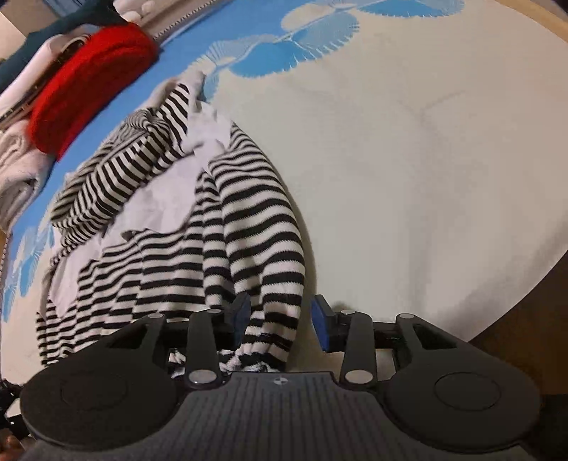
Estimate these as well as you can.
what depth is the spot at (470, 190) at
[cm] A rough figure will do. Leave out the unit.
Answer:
18
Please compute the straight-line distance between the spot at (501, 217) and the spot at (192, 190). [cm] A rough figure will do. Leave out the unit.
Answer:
30
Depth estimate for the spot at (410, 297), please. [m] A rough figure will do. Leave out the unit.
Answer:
0.17
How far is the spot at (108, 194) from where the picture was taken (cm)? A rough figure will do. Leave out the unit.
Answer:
32
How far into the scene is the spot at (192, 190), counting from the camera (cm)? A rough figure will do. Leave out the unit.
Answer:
28
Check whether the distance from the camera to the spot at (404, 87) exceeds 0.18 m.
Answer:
yes
